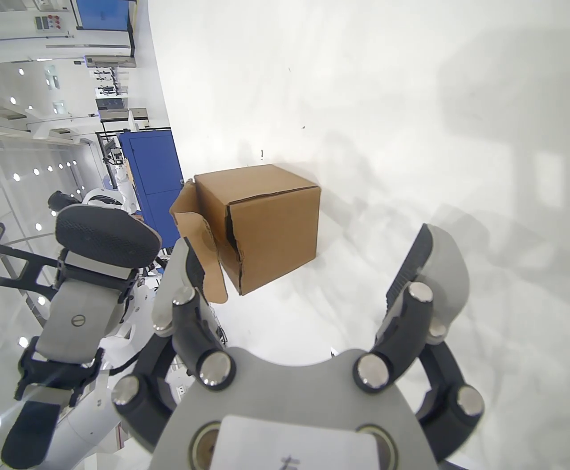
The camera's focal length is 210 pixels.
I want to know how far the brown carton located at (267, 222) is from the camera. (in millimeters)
151
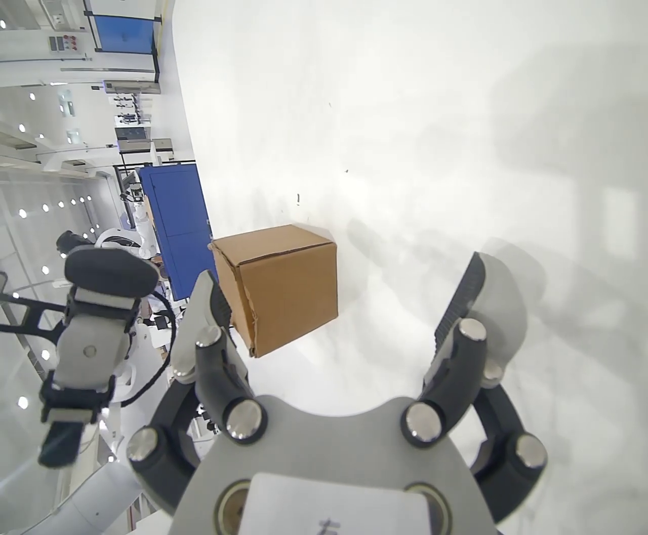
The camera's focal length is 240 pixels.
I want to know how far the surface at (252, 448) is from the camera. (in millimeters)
54
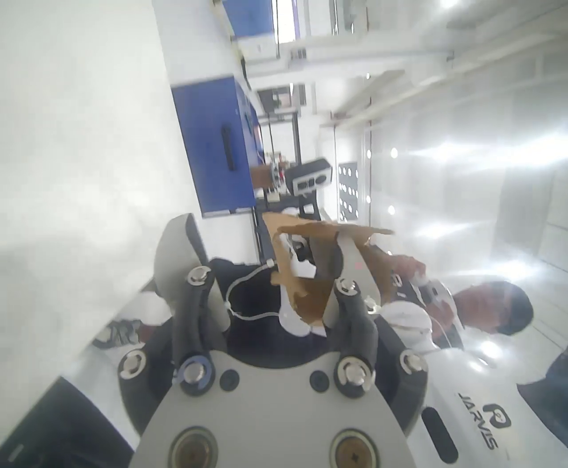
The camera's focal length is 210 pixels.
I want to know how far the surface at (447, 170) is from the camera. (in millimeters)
4491
